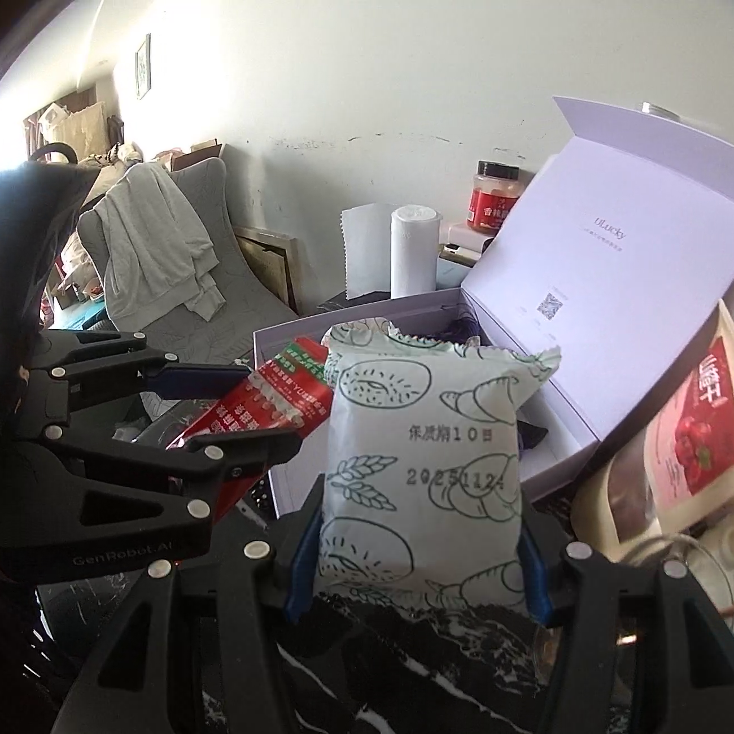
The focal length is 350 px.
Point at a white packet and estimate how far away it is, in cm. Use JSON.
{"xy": [422, 493], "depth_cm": 8.1}
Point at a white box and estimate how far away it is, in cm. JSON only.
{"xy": [642, 222], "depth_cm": 21.4}
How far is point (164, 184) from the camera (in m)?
0.60
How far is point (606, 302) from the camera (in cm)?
23.7
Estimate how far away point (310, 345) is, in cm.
18.5
